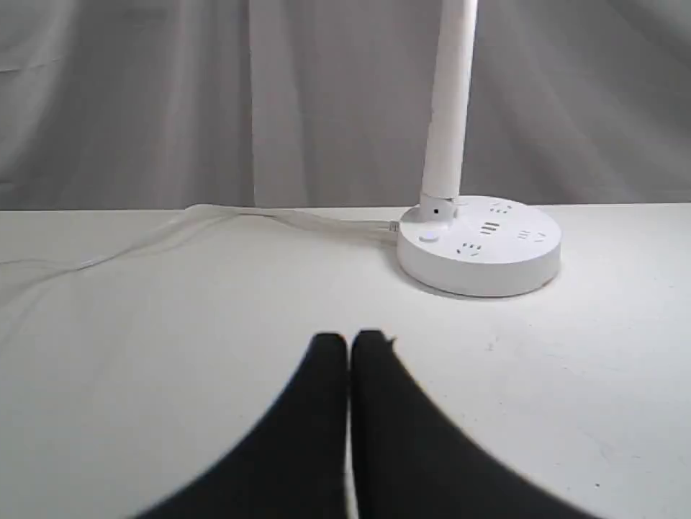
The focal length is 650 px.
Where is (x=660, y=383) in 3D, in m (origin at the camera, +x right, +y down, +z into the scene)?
(0.209, 0.082, 0.442)

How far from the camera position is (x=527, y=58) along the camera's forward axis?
140.3 centimetres

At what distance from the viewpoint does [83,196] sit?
1505 millimetres

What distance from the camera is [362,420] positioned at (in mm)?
91

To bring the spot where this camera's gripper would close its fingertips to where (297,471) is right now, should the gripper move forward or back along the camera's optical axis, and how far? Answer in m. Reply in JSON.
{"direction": "back", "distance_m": 0.051}

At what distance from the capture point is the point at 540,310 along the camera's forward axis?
52.2 cm

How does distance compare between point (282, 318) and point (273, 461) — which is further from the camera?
point (282, 318)

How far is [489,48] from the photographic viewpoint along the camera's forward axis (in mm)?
1395

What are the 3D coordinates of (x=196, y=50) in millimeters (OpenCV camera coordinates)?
(-317, -444, 1355)

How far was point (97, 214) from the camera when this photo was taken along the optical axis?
70.9 centimetres

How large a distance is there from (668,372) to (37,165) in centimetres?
142.2

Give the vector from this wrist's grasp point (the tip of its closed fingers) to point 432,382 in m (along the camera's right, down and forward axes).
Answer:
(0.059, 0.061, 0.324)

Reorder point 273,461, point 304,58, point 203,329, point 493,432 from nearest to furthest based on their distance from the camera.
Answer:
point 273,461 → point 493,432 → point 203,329 → point 304,58

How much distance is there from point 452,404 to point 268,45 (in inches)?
42.94

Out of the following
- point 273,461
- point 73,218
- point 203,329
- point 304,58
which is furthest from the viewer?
point 304,58

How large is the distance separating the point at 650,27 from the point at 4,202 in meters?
1.511

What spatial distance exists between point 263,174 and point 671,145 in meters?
0.924

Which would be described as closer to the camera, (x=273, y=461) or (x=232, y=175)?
(x=273, y=461)

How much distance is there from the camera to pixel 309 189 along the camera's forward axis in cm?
144.4

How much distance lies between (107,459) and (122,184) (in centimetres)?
118.7

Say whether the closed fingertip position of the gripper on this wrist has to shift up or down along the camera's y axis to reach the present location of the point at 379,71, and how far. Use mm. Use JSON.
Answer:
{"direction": "up", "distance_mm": 419}

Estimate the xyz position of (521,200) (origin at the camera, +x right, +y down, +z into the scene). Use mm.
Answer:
(410, -139, 1512)

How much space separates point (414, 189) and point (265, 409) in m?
1.051

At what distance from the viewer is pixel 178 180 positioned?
146.2 centimetres

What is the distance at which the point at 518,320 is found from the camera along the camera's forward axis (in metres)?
0.510

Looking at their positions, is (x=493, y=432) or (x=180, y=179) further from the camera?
(x=180, y=179)

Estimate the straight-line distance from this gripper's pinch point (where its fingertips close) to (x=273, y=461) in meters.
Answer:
0.050
